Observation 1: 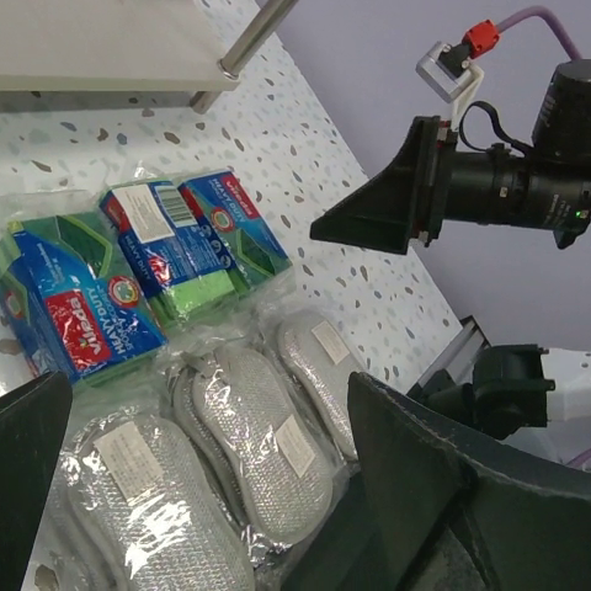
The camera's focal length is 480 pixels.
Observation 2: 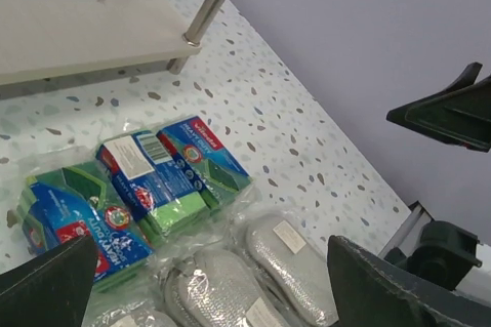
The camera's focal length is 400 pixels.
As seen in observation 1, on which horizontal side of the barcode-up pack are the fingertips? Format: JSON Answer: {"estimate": "right"}
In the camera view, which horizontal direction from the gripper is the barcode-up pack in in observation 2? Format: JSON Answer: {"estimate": "left"}
